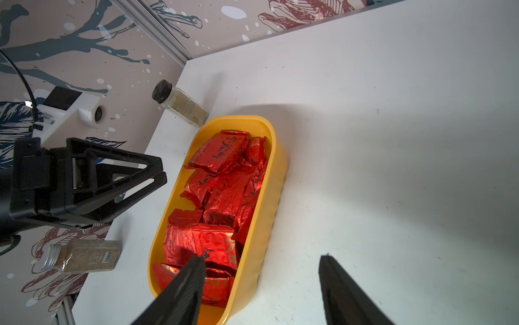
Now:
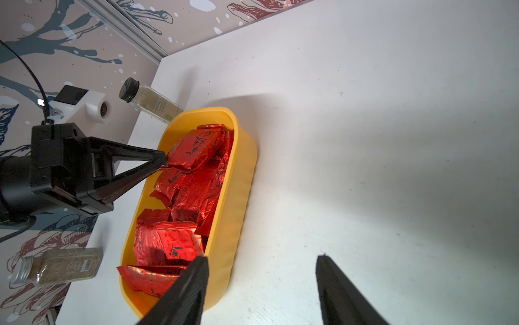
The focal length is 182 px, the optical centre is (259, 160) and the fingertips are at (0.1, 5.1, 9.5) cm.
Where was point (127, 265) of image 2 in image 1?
[161, 263]
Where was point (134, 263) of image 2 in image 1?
[165, 262]
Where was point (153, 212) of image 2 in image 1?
[183, 212]
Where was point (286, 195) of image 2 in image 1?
[318, 205]
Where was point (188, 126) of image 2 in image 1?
[216, 130]
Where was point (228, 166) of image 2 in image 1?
[266, 175]
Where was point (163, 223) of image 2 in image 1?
[199, 225]
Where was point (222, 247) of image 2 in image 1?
[254, 254]
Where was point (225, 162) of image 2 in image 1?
[261, 171]
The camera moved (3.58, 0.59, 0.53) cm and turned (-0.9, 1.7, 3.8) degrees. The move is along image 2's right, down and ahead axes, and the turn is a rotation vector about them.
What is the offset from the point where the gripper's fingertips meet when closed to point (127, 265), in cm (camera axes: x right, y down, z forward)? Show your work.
Match in image 1: (161, 263)
Lens distortion: small
Corrected for the turn = (161, 263) rotated by (0.9, -1.7, -3.8) degrees = (162, 267)
Shift in x = 162 - 127 = 35 px
Pixels from centre = 162 - 259 = -97 px
Depth = (focal length * move right - pixels from centre * move ahead) / shift = (182 * 3.58 - (-97) * 0.53) / 35 = (651.56 - (-51.41)) / 35 = 702.97 / 35 = 20.1 cm
Right of the camera: about -14.6 cm
Down from the camera: about 10.8 cm
From the fingertips = (right, down, depth) - fingertips = (-14.6, 10.8, 20.1) - (0.1, 5.1, 9.5) = (-14.7, 5.7, 10.6) cm
Would the fingertips close on that exact spot? no
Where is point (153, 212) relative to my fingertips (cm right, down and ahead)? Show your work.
Match in image 1: (183, 212)
Lens distortion: small
Corrected for the turn = (183, 212) rotated by (0.9, -1.7, -3.8) degrees = (181, 215)
Shift in x = 181 - 153 = 28 px
Pixels from centre = 181 - 259 = -78 px
Depth = (focal length * move right - pixels from centre * move ahead) / shift = (182 * 3.58 - (-78) * 0.53) / 28 = (651.56 - (-41.34)) / 28 = 692.9 / 28 = 24.7 cm
Right of the camera: about -14.5 cm
Down from the camera: about 6.6 cm
From the fingertips = (right, down, depth) - fingertips = (-14.5, 6.6, 24.7) - (0.1, 5.1, 9.5) = (-14.6, 1.5, 15.2) cm
Would the fingertips close on that exact spot? no
